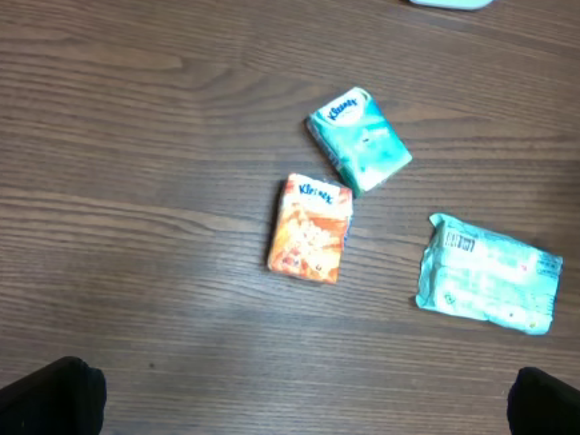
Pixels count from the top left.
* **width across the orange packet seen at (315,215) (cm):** 5.2
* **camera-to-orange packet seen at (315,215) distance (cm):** 31.9
